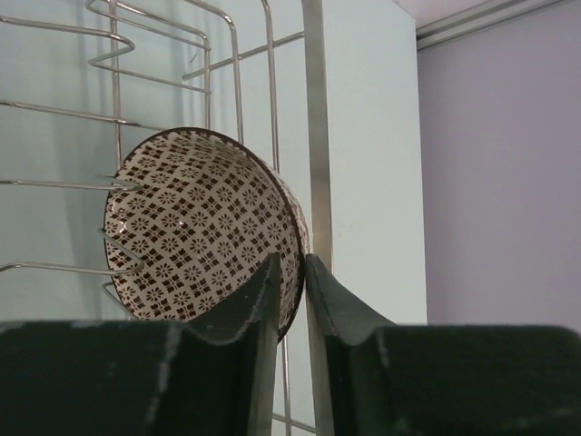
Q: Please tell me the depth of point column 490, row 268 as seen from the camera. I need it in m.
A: 0.55
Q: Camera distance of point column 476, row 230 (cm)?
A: 56
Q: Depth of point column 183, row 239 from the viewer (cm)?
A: 21
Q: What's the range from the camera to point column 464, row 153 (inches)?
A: 22
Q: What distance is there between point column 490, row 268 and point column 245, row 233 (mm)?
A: 493
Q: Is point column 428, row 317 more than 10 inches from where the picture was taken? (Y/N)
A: Y
